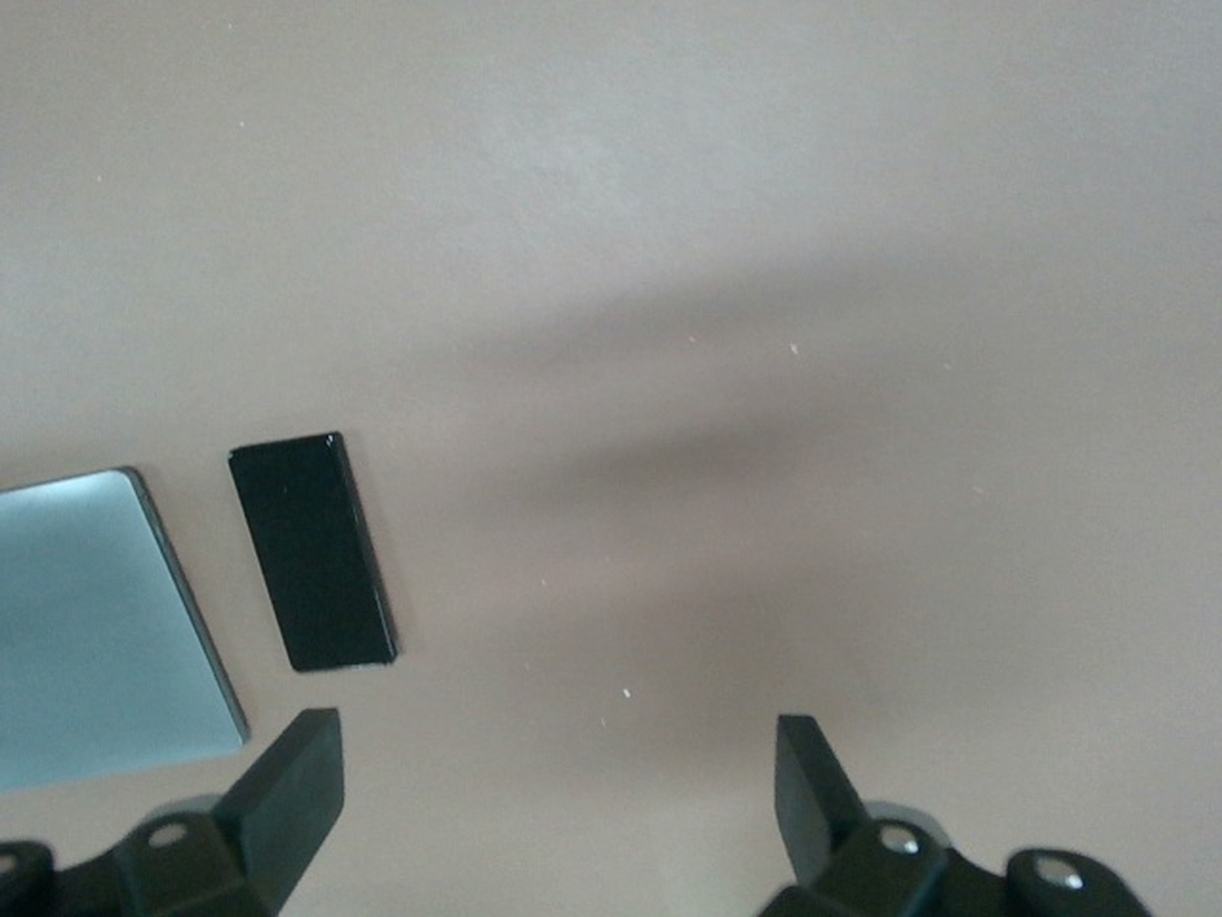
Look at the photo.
Input: Okay, and how long is the phone?
1) 0.161m 2) 0.077m 3) 0.333m
Output: 1)
